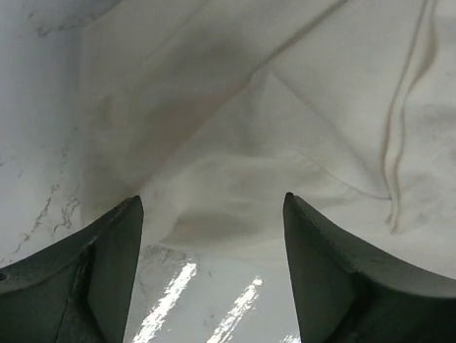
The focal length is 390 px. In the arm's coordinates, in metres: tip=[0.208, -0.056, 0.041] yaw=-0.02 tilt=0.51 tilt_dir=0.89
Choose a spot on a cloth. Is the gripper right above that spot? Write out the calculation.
Cloth: pixel (334, 64)
Going straight down, the gripper lands at: (187, 166)
Error right in the picture ≈ 0.072 m
Error up in the picture ≈ 0.041 m
Picture right, in the arm's axes = (cos(yaw), sin(yaw)) = (cos(-0.02), sin(-0.02)) = (1.000, -0.020)
Picture up, in the arm's axes = (-sin(yaw), cos(yaw)) = (0.020, 1.000)
Move = error right × picture right + error up × picture up = 0.072 × (1.000, -0.020) + 0.041 × (0.020, 1.000) = (0.073, 0.040) m
Target = tip + move = (0.208, -0.056) + (0.073, 0.040) = (0.281, -0.016) m
Distance to move = √(0.073² + 0.040²) = 0.083 m
Lined up (within 0.02 m)? 0.083 ≥ 0.02, so no
